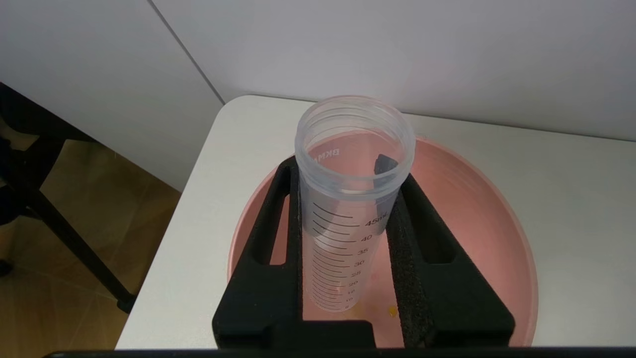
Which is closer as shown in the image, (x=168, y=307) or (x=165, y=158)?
(x=168, y=307)

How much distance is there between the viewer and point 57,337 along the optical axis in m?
1.041

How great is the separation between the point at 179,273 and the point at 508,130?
0.294 metres

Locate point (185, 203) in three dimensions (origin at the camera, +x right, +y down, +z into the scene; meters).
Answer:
(-0.117, 0.024, 0.289)

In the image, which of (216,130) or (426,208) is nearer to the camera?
(426,208)

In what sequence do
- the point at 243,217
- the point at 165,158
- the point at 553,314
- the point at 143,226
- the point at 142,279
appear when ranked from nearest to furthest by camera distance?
1. the point at 243,217
2. the point at 553,314
3. the point at 165,158
4. the point at 142,279
5. the point at 143,226

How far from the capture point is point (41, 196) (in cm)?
70.1

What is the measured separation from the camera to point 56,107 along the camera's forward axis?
0.529 meters

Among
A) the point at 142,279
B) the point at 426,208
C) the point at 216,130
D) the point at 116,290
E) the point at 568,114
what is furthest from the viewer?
the point at 142,279

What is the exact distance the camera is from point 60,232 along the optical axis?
760 millimetres

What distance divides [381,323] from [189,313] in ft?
0.492

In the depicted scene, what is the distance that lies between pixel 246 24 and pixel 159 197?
3.630 feet

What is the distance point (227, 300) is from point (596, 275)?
25.0 cm

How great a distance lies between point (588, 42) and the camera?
17.7cm

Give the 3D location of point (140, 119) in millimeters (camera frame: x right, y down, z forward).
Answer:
(-259, -85, 474)

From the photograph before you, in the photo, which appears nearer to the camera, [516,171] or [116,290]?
[516,171]

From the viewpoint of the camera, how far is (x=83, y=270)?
44.29 inches

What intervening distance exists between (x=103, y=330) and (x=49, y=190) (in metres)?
0.674

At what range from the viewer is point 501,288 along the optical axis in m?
0.159

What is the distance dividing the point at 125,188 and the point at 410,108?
4.148 feet

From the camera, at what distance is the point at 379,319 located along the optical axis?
211 millimetres

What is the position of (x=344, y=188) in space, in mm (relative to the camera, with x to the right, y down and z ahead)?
(9, 3, 93)

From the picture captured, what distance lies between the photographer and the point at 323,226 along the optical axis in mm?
109
